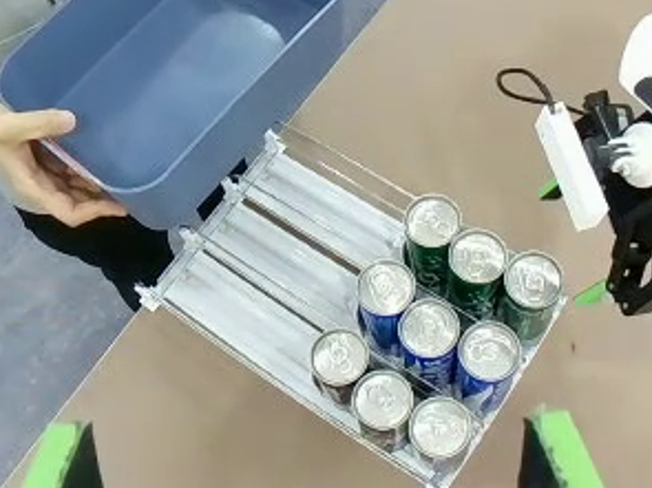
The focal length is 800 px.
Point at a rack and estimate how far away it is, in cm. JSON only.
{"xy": [261, 277], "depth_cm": 84.4}
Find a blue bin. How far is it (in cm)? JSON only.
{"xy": [204, 34], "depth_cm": 76.5}
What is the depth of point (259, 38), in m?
0.754
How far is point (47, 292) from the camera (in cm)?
187.4
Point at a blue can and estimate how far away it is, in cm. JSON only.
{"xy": [429, 327], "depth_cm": 65.1}
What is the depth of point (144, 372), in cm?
81.8
